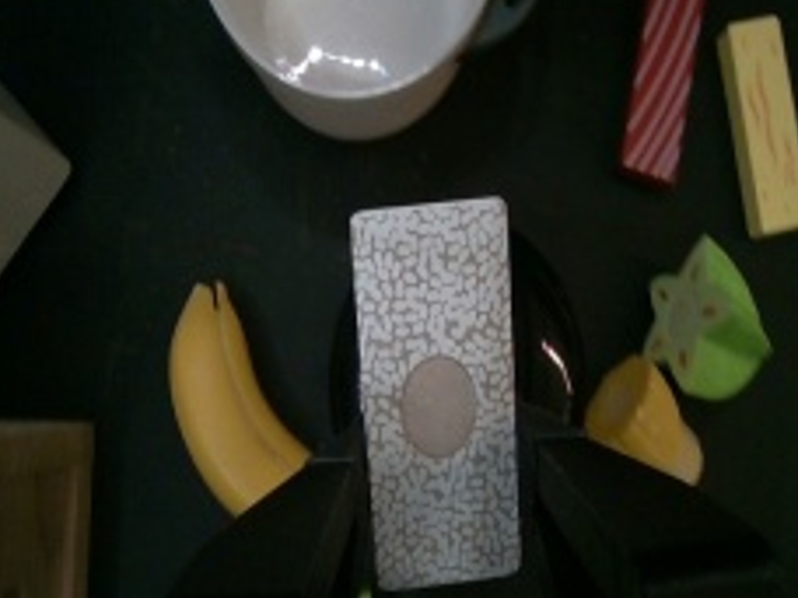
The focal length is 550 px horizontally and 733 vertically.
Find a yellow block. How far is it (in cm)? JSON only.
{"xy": [750, 50], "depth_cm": 27.4}
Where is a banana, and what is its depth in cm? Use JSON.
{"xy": [243, 449], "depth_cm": 23.2}
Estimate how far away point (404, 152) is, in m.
0.27
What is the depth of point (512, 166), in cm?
27.4
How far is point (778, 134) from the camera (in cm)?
27.2
